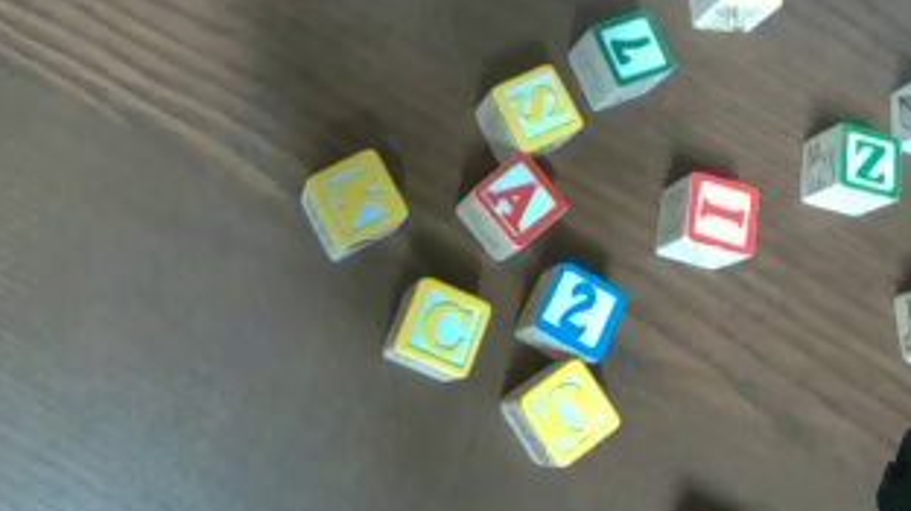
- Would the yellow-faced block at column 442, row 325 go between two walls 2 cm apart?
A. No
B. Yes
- A
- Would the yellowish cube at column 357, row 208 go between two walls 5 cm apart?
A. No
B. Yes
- B
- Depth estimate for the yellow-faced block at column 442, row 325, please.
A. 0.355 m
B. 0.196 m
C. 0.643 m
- A
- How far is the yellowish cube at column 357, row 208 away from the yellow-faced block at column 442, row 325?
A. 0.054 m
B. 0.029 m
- A
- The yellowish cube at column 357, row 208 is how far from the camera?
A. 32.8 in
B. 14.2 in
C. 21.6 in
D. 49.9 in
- B
